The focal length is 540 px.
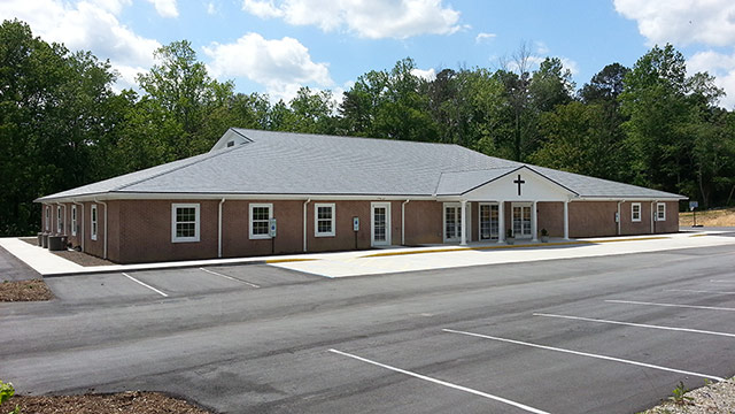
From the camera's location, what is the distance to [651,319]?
10.0m

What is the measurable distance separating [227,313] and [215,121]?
45673 millimetres

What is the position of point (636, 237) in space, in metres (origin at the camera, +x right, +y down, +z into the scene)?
(16.91, 1.91, 33.91)

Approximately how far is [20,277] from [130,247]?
4052 millimetres

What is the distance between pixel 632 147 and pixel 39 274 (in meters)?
63.4

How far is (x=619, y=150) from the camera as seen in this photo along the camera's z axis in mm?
65812

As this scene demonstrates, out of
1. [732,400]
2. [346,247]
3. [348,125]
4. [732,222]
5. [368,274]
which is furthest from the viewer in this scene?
[348,125]

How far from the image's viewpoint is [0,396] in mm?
3660

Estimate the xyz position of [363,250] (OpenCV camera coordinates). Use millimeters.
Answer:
(-187, 2006, 25156)

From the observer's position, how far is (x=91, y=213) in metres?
23.8

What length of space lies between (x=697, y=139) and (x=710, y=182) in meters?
6.49

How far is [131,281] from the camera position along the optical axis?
51.9 ft

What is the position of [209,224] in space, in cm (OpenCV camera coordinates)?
(-629, 71, 2150)

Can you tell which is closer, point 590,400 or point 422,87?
point 590,400

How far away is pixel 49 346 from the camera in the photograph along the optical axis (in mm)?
8312

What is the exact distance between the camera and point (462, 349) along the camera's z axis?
26.1 ft

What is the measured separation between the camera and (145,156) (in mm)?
48469

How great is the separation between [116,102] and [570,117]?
4496 centimetres

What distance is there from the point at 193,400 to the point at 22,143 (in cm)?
4454

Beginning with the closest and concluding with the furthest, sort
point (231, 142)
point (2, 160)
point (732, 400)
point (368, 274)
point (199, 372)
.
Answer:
point (732, 400)
point (199, 372)
point (368, 274)
point (231, 142)
point (2, 160)

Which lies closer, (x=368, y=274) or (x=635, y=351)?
(x=635, y=351)

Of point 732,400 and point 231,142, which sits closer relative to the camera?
point 732,400

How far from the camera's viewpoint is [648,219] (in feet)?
125
